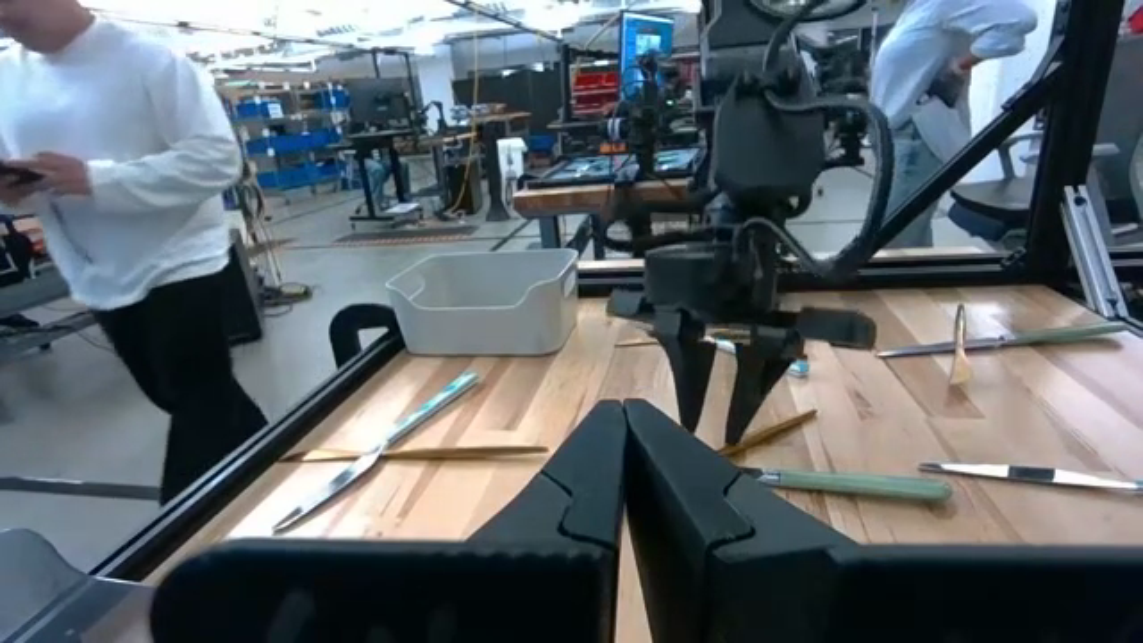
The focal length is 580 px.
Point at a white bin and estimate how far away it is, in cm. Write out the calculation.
Location: (450, 318)
Edges: (392, 302), (575, 302)
Apparent size = 575 - 392 = 183 px
Physical size ≈ 19.9 cm
Depth = focal length * physical size / apparent size = 580 * 19.9 / 183 = 63.1 cm
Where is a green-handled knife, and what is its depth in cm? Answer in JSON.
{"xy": [902, 488], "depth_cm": 34.5}
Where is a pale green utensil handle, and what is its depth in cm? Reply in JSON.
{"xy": [1054, 336], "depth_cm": 52.5}
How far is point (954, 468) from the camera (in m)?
0.370
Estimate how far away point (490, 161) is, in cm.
500.5
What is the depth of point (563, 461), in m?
0.078
